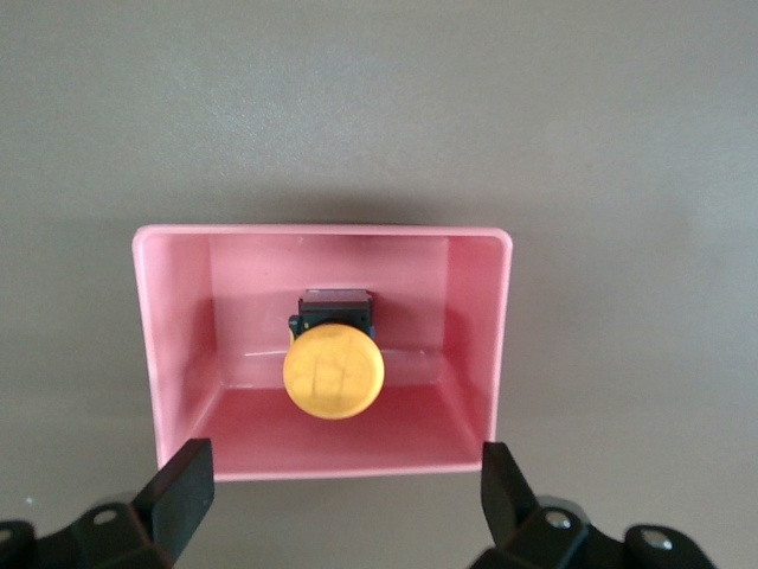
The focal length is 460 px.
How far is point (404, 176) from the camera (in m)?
0.24
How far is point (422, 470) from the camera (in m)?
0.21
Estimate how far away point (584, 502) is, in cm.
30.3
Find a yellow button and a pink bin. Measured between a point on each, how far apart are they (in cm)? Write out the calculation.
Yellow button: pixel (333, 362), depth ≈ 17.3 cm
Pink bin: pixel (222, 287), depth ≈ 24.4 cm
Difference across the image ≈ 7.3 cm
Depth difference = 24.4 - 17.3 = 7.1 cm
Straight-line distance = √(difference across the image² + depth difference²) = √(7.3² + 7.1²) = 10.2 cm
